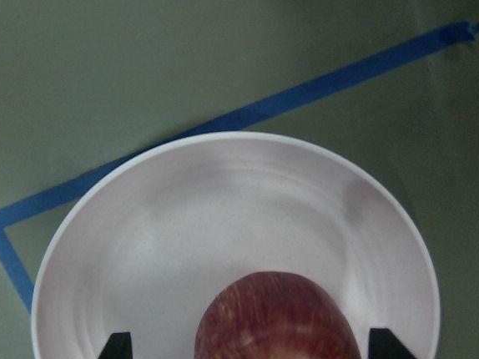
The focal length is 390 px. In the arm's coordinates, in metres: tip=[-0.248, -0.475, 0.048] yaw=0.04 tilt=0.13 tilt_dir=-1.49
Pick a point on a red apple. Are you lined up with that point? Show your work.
Red apple: at (274, 337)
Going straight down, the gripper lands at: (246, 340)
Error right in the image ≈ 0.009 m
Error up in the image ≈ 0.010 m
Image right, in the arm's axes = (cos(yaw), sin(yaw)) = (cos(0.04), sin(0.04)) = (0.999, 0.040)
Image up, in the arm's axes = (-sin(yaw), cos(yaw)) = (-0.040, 0.999)
Move = error right × image right + error up × image up = 0.009 × (0.999, 0.040) + 0.010 × (-0.040, 0.999) = (0.009, 0.010) m
Goal = tip + move = (-0.248, -0.475) + (0.009, 0.010) = (-0.239, -0.465) m
Length of the move = √(0.009² + 0.010²) = 0.013 m
Lined up (within 0.02 m)? 0.013 < 0.02, so yes
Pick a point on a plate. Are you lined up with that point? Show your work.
Plate: at (209, 209)
Going straight down, the gripper lands at: (246, 340)
Error right in the image ≈ -0.014 m
Error up in the image ≈ 0.044 m
Image right, in the arm's axes = (cos(yaw), sin(yaw)) = (cos(0.04), sin(0.04)) = (0.999, 0.040)
Image up, in the arm's axes = (-sin(yaw), cos(yaw)) = (-0.040, 0.999)
Move = error right × image right + error up × image up = -0.014 × (0.999, 0.040) + 0.044 × (-0.040, 0.999) = (-0.016, 0.043) m
Goal = tip + move = (-0.248, -0.475) + (-0.016, 0.043) = (-0.264, -0.432) m
Length of the move = √((-0.016)² + 0.043²) = 0.046 m
Lined up (within 0.02 m)? 0.046 ≥ 0.02, so no
